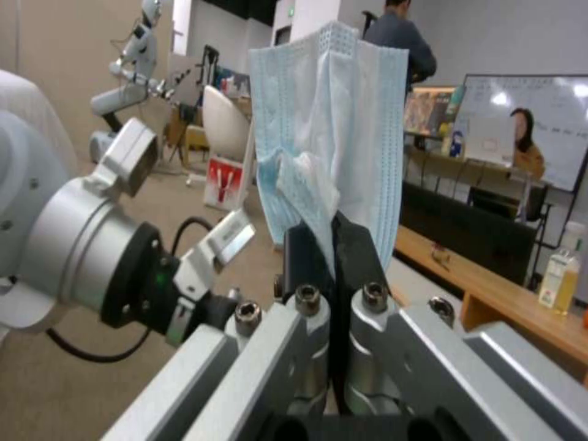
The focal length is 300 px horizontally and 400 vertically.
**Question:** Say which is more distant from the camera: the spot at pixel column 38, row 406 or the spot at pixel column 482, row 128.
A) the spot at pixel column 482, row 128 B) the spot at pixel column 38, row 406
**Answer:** A)

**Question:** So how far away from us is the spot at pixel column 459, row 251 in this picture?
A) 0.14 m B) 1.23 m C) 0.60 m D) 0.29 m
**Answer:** B)

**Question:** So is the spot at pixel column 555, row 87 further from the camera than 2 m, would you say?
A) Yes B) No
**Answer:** A)

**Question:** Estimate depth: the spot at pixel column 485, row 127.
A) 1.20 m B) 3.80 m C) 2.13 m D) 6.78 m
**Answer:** C)

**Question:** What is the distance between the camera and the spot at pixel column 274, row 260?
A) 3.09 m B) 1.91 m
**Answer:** B)

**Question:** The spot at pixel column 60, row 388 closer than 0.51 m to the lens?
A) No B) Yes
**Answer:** A)

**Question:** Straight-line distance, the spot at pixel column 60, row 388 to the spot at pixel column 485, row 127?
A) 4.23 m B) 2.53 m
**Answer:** B)

